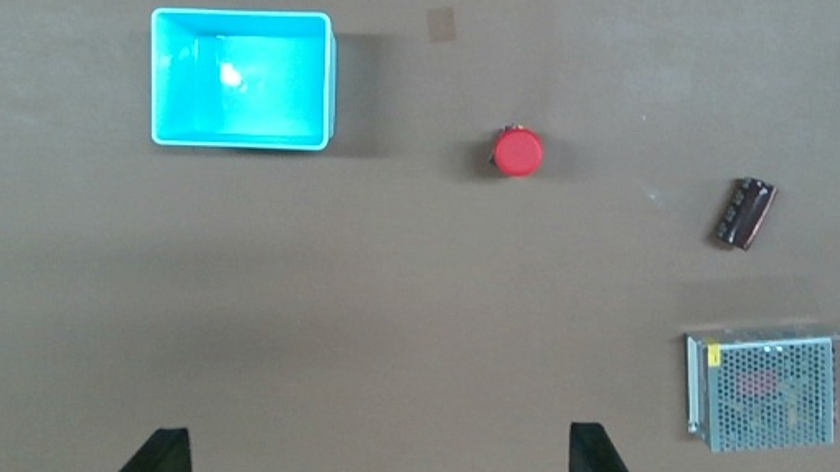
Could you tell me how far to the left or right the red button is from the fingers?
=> Right by 3.4 inches
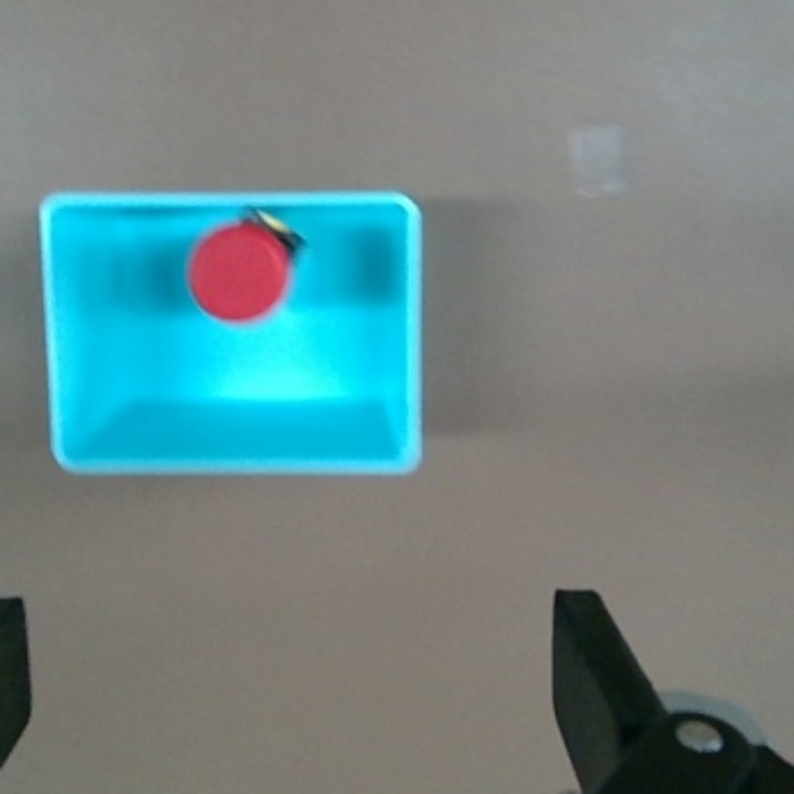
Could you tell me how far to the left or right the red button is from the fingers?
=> Left by 1.2 inches
